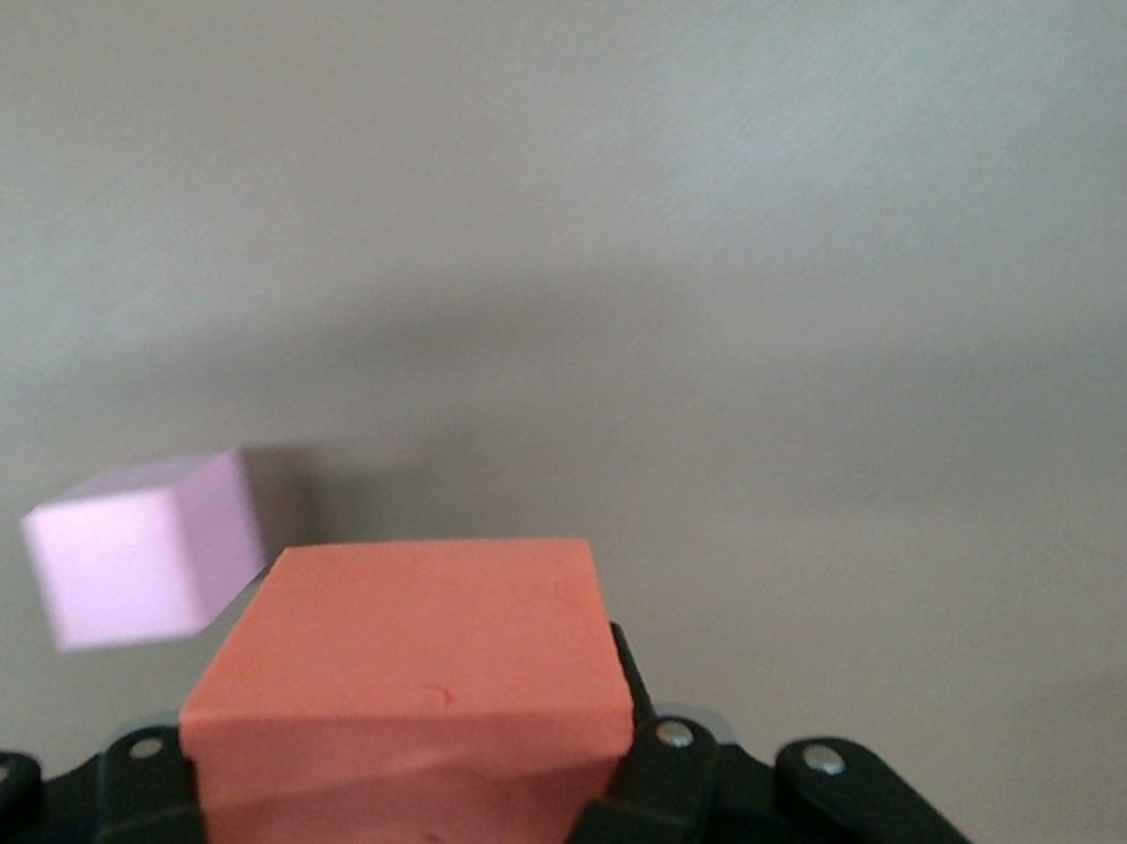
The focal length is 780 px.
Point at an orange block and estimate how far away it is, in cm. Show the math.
Location: (425, 693)
Edges: (192, 694), (627, 694)
Apparent span = 627 - 192 = 435 px
Physical span: about 6.1 cm
Distance from the camera = focal length * physical span / apparent span = 780 * 6.1 / 435 = 10.9 cm
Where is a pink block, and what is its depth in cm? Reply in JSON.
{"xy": [142, 552], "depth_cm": 29.3}
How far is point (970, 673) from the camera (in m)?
0.323
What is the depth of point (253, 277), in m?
0.334
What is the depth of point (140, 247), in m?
0.339
